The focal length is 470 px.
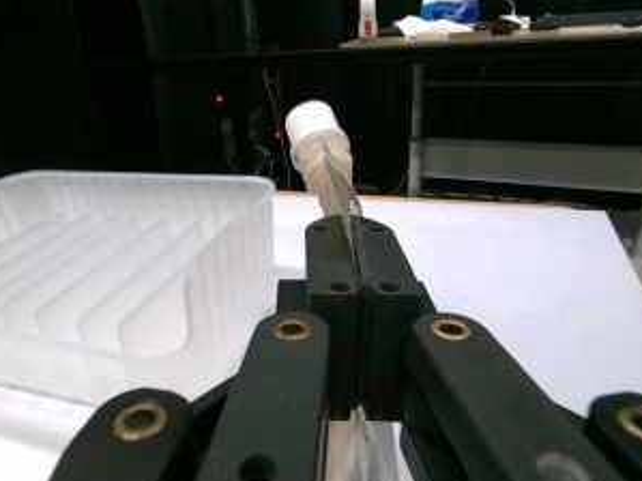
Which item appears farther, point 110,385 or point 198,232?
point 198,232

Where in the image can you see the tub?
[65, 271]

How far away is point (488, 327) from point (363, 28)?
1187 mm

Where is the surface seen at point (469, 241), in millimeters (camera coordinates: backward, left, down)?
(-410, -128, 1)

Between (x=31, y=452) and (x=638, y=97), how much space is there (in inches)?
71.40

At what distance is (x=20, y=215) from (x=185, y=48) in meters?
1.486

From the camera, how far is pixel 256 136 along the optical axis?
2070 millimetres

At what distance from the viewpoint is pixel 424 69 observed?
1.607m

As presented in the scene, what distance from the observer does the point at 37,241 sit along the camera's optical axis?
33.8 cm

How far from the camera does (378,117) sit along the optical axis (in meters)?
2.011

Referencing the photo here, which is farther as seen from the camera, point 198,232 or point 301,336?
point 198,232

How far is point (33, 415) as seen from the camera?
0.852 feet

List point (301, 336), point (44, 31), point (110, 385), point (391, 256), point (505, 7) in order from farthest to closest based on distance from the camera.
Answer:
point (505, 7) → point (44, 31) → point (110, 385) → point (391, 256) → point (301, 336)

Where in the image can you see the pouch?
(316,142)

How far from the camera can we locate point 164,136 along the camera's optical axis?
1642mm

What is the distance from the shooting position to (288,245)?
426 mm

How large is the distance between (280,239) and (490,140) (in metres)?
1.484

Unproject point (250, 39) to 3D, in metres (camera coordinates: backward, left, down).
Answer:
(-1.859, 0.286, -0.808)

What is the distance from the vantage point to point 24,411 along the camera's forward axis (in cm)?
26.3
